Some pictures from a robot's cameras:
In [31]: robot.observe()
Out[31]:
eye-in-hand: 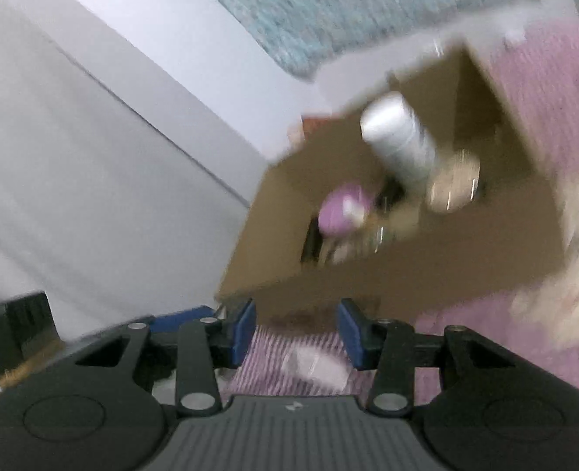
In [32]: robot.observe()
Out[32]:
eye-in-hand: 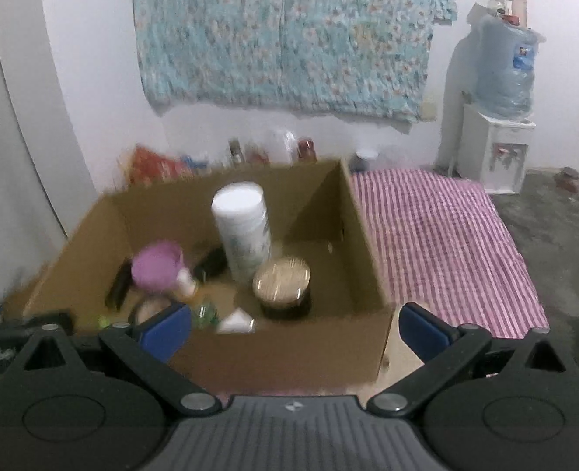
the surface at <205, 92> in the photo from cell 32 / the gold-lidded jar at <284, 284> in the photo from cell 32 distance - 121.4 cm
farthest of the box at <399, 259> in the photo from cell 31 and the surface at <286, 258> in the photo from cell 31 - the surface at <286, 258> in the photo from cell 31
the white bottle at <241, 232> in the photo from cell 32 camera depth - 31.1 cm
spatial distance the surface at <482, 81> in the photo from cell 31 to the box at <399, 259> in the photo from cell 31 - 22.9 cm
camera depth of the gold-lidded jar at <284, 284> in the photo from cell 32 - 32.1 cm
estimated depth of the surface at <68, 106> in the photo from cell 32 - 78.7 cm
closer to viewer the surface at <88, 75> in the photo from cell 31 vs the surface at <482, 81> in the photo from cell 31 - the surface at <482, 81> in the photo from cell 31
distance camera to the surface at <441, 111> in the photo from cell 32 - 124.1 cm
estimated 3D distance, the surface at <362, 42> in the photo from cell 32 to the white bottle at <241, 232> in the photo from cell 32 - 113.5 cm
